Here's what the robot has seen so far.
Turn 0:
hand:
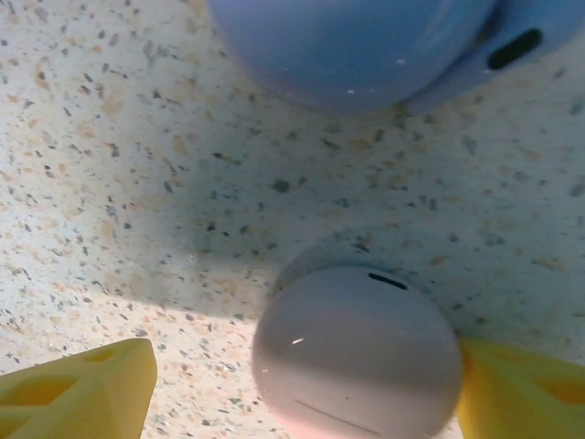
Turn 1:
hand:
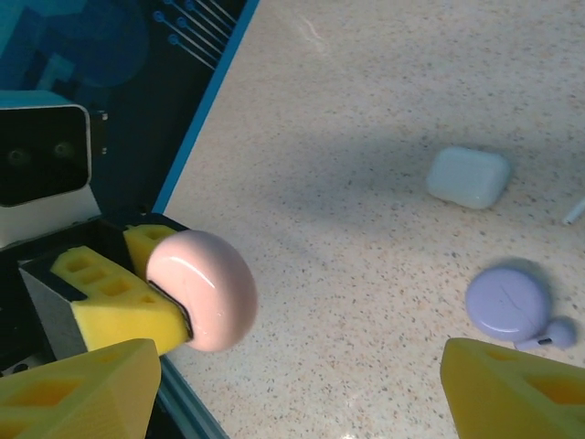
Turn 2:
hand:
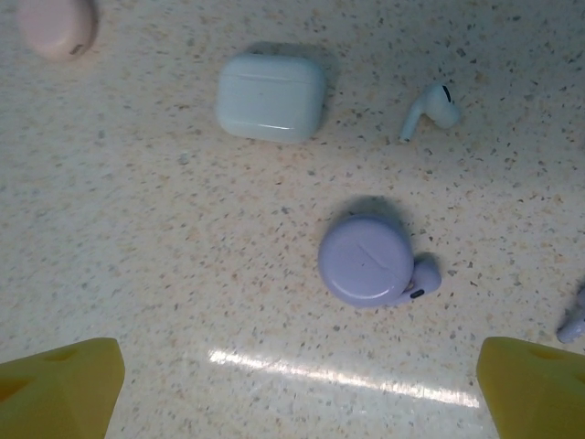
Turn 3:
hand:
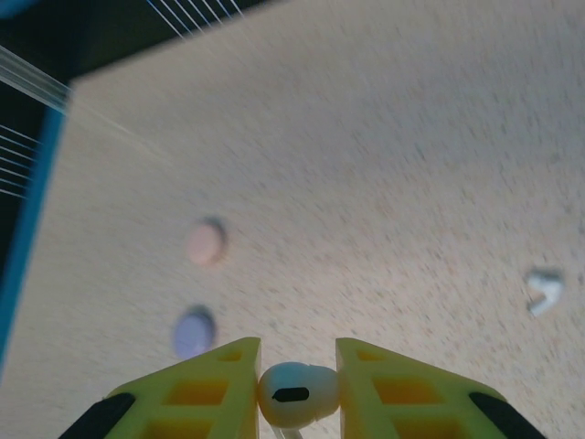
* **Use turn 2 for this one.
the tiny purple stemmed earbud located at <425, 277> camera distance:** 0.18 meters.
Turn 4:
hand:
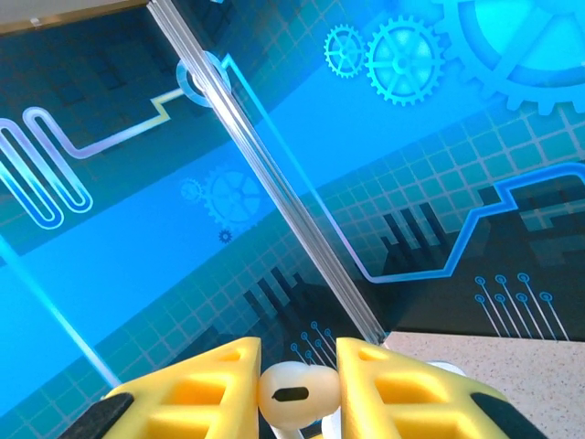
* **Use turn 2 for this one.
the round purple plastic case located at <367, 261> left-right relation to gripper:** Right.
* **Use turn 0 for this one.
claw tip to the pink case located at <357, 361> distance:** 0.02 meters.
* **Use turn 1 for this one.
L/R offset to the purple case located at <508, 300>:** 0.14 meters to the right.
